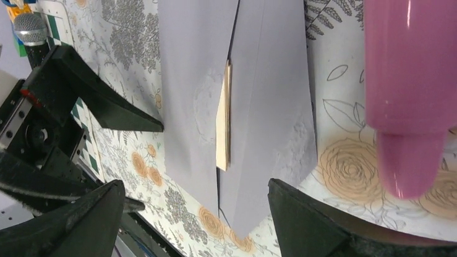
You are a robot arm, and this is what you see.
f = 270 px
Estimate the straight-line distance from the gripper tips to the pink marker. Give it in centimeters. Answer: approx. 11.3 cm
